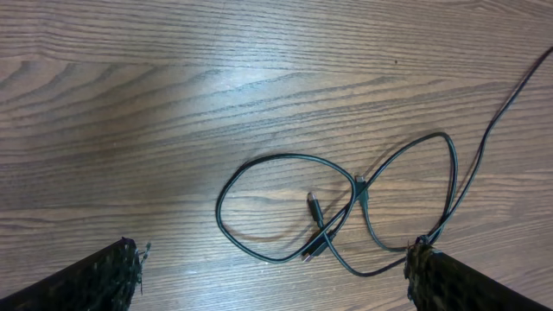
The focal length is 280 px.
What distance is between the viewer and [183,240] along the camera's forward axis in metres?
0.277

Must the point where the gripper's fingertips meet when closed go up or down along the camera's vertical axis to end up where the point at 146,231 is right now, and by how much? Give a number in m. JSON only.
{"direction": "down", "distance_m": 0.038}

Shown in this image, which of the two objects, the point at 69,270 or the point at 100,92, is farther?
the point at 100,92

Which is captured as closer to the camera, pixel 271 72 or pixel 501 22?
pixel 271 72

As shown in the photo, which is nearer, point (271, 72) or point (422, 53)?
point (271, 72)

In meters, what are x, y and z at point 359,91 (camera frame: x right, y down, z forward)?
(0.086, -0.069, 0.297)

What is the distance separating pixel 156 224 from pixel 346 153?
0.675ft

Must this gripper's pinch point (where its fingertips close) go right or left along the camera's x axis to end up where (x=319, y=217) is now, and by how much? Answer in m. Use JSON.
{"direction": "right", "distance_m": 0.045}

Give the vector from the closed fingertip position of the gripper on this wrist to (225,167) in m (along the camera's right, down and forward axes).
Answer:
(-0.049, -0.023, 0.179)

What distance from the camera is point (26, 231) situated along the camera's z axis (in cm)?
23.7

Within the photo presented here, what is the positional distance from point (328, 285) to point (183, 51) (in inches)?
11.82

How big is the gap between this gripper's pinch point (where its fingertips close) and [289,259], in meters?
0.230

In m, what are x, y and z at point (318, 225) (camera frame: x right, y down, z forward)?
(0.044, 0.075, 0.301)

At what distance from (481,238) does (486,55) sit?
9.72 inches

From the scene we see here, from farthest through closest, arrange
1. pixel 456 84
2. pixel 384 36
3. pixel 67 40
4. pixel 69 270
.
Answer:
pixel 456 84, pixel 384 36, pixel 67 40, pixel 69 270

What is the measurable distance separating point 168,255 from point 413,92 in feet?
1.032

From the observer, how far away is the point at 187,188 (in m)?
0.268

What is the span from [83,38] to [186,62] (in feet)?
0.262

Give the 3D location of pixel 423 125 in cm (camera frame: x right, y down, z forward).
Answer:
(17.2, -3.6, 32.8)

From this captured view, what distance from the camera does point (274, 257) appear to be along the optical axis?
30.8cm

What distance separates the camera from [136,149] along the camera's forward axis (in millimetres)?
249

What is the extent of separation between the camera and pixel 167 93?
24.7 cm

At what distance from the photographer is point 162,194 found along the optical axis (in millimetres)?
263

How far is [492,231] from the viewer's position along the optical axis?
396 mm

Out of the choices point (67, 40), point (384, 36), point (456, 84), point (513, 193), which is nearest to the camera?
point (67, 40)

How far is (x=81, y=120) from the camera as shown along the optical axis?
0.233 metres

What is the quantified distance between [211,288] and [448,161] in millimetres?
319
